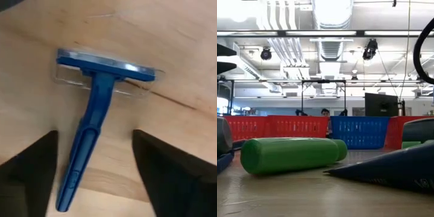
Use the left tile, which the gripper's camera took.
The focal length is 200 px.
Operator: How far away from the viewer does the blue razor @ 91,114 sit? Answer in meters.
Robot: 0.088 m, roughly.
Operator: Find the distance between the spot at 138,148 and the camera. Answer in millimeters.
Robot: I'd say 99 mm.
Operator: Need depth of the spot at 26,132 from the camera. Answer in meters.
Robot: Around 0.100 m.
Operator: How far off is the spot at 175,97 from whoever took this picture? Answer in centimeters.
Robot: That's 10.1 cm.
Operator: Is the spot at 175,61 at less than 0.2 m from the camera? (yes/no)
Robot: Yes
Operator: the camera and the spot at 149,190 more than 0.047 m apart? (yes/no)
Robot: Yes
